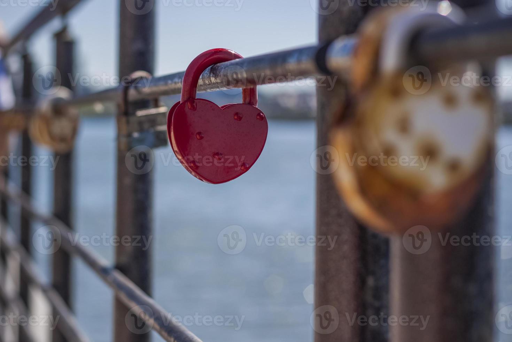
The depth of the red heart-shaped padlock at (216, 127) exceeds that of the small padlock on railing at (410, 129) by 6.4in.
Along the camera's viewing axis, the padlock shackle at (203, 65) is 17.5in out.
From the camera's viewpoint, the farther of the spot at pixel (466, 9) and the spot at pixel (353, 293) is the spot at pixel (353, 293).
